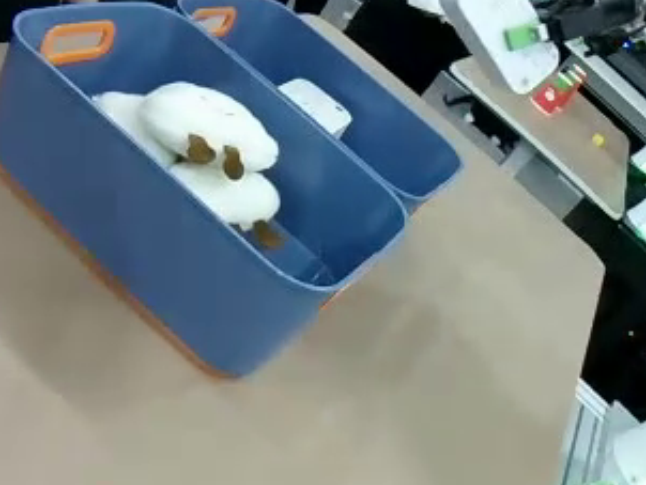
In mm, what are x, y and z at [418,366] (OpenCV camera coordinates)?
(77, 100, 621)

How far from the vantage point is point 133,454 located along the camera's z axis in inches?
15.60

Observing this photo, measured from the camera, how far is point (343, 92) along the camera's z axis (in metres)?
0.795

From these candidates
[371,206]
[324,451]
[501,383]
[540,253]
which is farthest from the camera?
[540,253]

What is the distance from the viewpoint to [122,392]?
1.391ft

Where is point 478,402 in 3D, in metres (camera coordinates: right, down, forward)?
(0.129, 0.133, 0.629)

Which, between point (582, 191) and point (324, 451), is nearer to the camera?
point (324, 451)

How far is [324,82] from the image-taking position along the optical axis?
798mm

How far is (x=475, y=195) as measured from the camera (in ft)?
3.233

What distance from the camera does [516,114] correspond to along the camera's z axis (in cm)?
196.7

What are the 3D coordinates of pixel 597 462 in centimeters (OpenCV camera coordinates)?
(35.9, 28.4, 94.0)

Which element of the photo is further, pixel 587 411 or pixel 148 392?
pixel 587 411

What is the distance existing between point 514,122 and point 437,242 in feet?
3.962

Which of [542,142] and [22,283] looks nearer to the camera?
[22,283]

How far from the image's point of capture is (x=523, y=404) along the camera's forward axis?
66.9 cm

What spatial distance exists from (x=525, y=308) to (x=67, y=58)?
1.763 ft

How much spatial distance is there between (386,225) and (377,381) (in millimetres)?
119

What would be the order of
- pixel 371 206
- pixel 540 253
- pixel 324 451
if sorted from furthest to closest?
pixel 540 253 > pixel 371 206 > pixel 324 451

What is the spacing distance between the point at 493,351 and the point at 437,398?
5.26 inches

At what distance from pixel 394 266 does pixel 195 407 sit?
0.313m

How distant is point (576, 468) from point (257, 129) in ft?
2.016

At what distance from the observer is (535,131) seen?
1.953 m

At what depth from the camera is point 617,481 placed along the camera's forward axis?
917 millimetres
